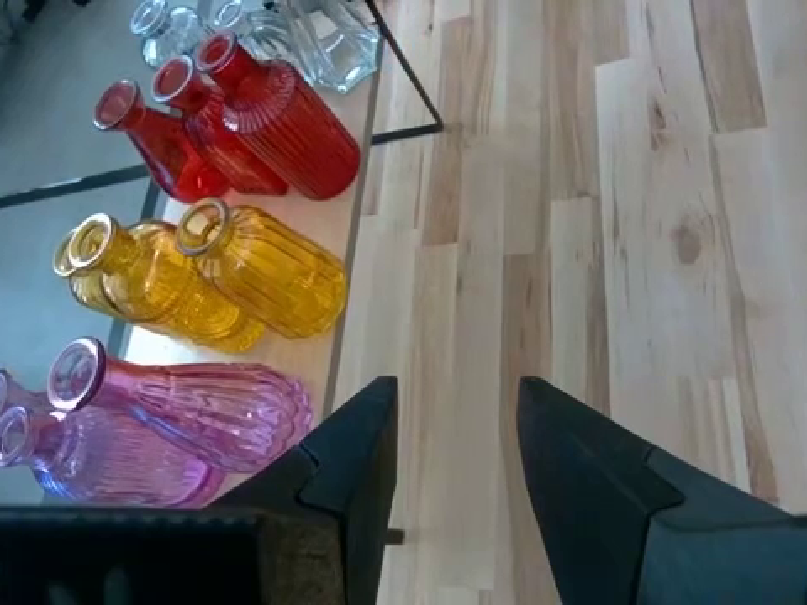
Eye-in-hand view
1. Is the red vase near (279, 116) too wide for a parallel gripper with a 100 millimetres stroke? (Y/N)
N
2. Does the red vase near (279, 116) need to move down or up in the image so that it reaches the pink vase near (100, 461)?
Down
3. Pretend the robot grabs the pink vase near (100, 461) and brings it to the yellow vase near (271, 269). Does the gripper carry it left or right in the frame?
Right
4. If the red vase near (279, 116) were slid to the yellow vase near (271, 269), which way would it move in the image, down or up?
Down
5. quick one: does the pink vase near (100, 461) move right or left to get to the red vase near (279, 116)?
Right
